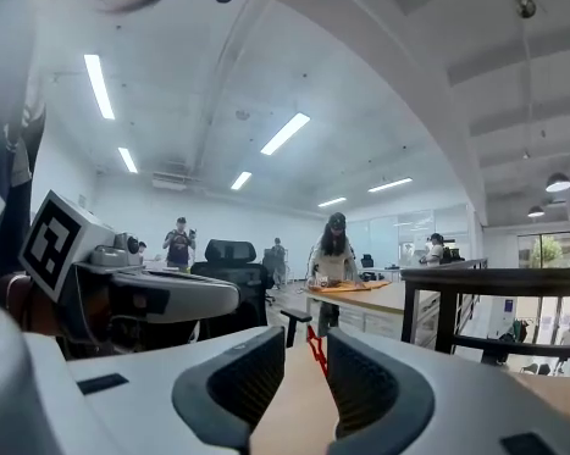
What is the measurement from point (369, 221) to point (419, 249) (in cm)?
214.6

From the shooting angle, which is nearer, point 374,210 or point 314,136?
point 314,136

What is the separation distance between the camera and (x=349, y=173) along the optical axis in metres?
6.129

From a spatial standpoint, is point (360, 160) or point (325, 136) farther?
point (360, 160)

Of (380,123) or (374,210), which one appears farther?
(374,210)

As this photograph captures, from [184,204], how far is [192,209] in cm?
29.6

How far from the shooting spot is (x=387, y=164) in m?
5.156

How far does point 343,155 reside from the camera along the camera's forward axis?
5.069m

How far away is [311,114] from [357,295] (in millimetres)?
3684

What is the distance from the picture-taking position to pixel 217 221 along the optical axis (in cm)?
636.4

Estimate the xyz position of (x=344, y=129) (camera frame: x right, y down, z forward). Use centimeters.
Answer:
(136.4, -234.1, 395.0)

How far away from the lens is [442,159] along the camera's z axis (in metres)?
4.197

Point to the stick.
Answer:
(314,340)

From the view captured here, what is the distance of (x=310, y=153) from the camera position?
16.624ft

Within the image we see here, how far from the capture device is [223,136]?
430.9 cm

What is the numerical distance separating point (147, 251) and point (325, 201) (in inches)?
262.22

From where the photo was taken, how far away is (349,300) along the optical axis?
4.299ft

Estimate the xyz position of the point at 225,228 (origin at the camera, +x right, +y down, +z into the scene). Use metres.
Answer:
(-2.112, 0.033, 6.430)
